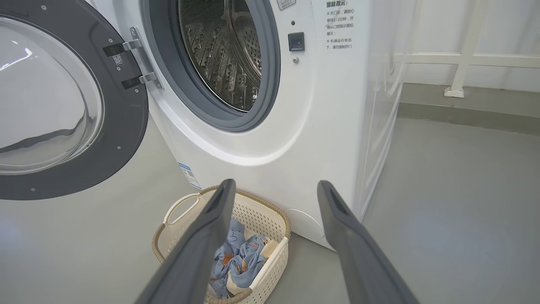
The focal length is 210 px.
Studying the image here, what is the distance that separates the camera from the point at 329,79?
252 millimetres

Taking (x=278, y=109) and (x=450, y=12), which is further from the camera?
(x=450, y=12)

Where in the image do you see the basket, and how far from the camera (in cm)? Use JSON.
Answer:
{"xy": [270, 228], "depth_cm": 50.7}

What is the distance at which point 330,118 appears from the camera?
11.08 inches

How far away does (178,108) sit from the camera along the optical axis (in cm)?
52.2

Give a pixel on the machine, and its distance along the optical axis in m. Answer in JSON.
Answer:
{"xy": [332, 124], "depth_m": 0.286}

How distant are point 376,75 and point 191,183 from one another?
672 mm

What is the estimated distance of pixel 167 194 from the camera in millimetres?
762

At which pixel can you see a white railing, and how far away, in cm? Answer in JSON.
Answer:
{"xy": [460, 59], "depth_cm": 75.8}

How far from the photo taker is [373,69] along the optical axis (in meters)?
0.241

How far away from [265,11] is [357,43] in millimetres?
127

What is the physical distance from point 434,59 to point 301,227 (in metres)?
0.845

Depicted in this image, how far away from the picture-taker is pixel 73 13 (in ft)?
1.202

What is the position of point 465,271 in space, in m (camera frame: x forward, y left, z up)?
(0.410, -0.401, -0.245)

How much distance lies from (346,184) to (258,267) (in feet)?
0.751

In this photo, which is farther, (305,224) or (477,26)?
(477,26)

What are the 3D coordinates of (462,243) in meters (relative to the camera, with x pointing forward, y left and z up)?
(0.456, -0.433, -0.207)

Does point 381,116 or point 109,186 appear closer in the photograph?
point 381,116

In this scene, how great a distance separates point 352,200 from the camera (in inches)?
13.61

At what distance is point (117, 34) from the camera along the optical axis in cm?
42.5
